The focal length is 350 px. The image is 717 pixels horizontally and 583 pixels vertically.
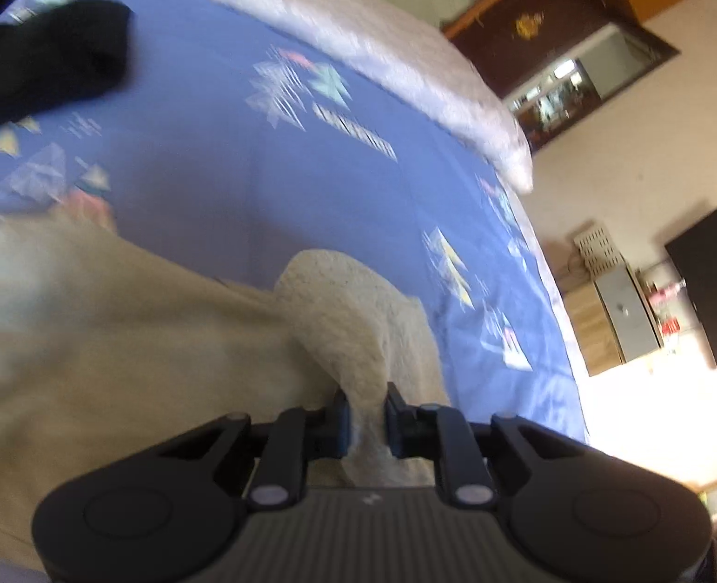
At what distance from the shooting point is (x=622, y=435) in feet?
3.653

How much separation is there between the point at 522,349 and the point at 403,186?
0.326m

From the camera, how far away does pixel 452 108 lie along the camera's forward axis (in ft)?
2.510

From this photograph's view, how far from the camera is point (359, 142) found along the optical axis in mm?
507

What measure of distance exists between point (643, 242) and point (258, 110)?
1.760m

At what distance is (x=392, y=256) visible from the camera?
406mm

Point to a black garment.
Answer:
[51,56]

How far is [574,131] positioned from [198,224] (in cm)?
226.4

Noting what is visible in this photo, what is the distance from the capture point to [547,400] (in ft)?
1.646

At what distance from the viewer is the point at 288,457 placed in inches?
2.84

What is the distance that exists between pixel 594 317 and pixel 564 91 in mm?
4299

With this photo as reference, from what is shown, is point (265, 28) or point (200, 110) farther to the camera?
point (265, 28)

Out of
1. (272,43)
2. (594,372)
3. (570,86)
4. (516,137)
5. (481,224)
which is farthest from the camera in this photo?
(570,86)

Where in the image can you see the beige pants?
[130, 344]

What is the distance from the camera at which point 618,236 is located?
1.380 meters

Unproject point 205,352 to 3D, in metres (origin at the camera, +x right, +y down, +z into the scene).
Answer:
(-0.096, 0.037, 0.200)

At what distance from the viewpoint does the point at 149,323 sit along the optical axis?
192 mm

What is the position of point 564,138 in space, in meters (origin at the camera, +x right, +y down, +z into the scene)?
(1.279, -0.985, 1.741)
